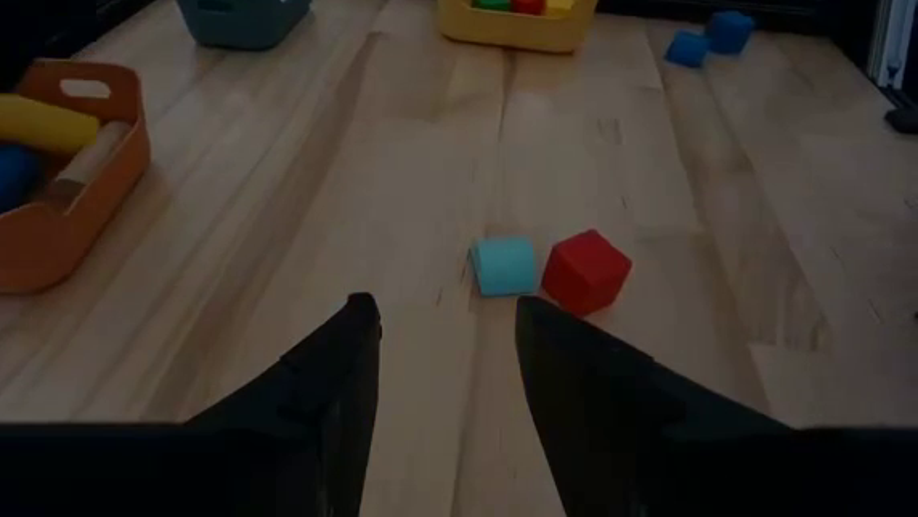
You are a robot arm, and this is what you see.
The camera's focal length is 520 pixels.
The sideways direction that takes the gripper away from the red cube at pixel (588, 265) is left.
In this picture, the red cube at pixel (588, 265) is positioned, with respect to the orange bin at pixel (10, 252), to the right.
